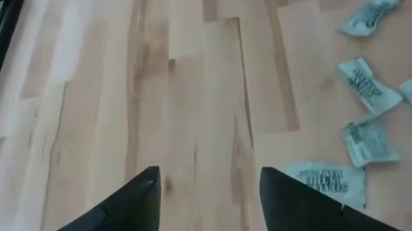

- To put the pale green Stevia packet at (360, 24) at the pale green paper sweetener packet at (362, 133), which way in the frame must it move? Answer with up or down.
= down
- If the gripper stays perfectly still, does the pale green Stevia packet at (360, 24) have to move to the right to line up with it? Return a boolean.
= False
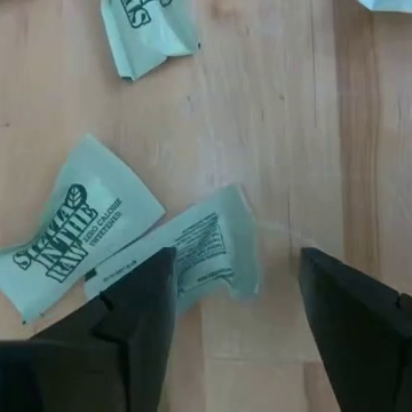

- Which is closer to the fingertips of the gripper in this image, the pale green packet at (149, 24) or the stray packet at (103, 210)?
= stray packet
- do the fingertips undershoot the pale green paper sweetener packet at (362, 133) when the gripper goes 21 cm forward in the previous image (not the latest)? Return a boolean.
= False
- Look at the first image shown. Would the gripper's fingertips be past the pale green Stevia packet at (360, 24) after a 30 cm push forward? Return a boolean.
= True
